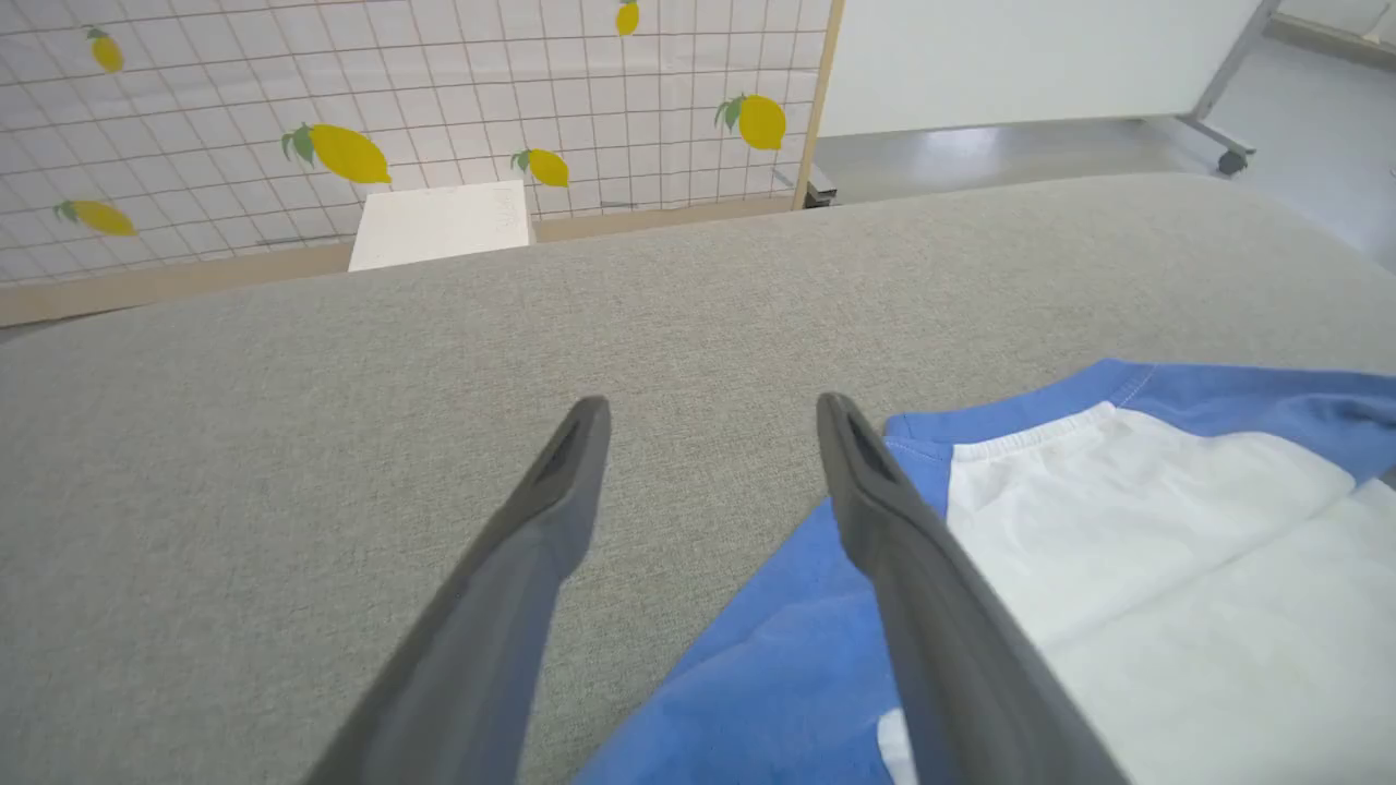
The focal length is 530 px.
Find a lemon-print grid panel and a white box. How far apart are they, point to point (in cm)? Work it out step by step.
Lemon-print grid panel: at (436, 87), depth ~ 67.2 cm
White box: at (443, 224), depth ~ 71.8 cm
Gap in the image plane ~ 16.3 cm
Depth gap = 71.8 - 67.2 = 4.6 cm
Straight-line distance = sqrt(gap in the image plane**2 + depth gap**2) = sqrt(16.3**2 + 4.6**2) = 16.9 cm
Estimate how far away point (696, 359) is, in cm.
27.9
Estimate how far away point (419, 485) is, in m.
0.225
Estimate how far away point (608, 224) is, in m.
0.881
